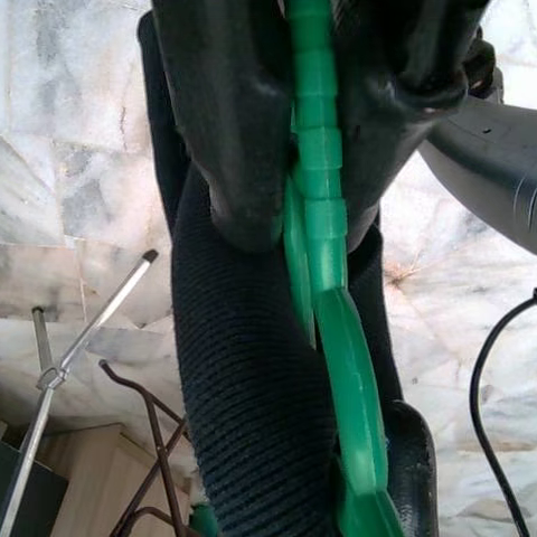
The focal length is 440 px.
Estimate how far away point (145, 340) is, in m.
1.327
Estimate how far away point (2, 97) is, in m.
0.847
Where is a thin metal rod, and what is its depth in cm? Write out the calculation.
Position in the image: (152, 254)
Endpoints: (61, 368), (153, 251)
Apparent size = √((153 - 61)² + (368 - 251)²) = 149 px
Actual size ≈ 34.8 cm
Depth = focal length × actual size / apparent size = 440 × 34.8 / 149 = 102.8 cm
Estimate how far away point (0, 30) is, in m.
0.771
